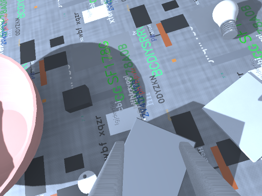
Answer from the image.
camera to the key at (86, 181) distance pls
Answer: ~175 mm
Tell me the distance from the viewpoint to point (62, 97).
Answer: ~216 mm
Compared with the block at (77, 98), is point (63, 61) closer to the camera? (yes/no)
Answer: No
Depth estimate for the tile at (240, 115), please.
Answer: ~179 mm
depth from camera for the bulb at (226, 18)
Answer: ~200 mm
